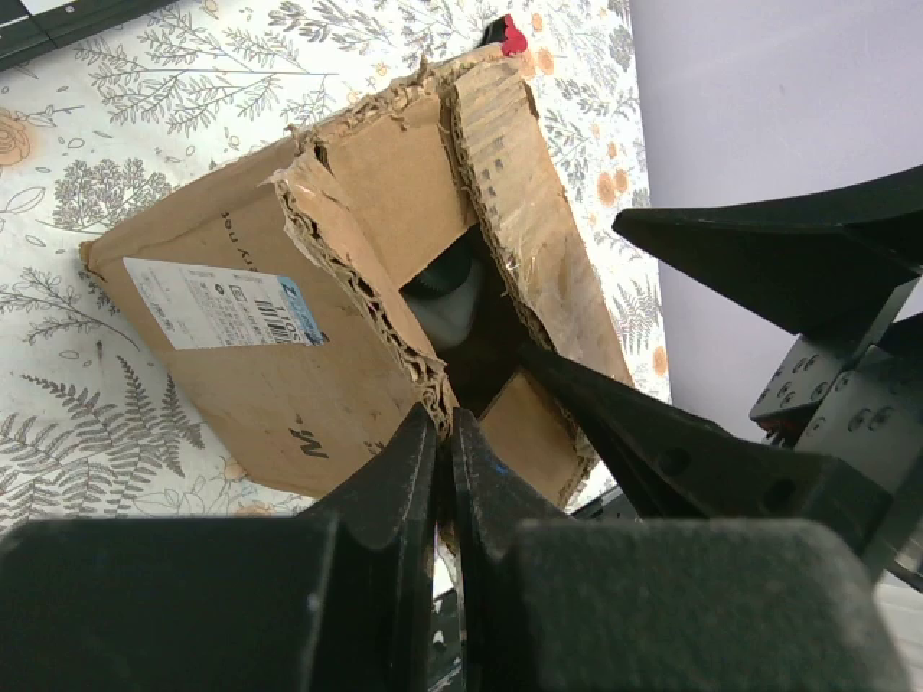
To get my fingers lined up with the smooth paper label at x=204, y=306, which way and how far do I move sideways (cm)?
9.1 cm to the left
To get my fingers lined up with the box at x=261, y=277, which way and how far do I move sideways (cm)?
5.5 cm to the left
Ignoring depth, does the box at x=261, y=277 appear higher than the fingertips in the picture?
Yes
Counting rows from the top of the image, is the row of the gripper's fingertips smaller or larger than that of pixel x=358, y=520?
Smaller
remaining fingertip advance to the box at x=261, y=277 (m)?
About 0.041 m
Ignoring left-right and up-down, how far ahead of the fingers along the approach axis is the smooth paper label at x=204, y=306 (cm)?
About 6.5 cm
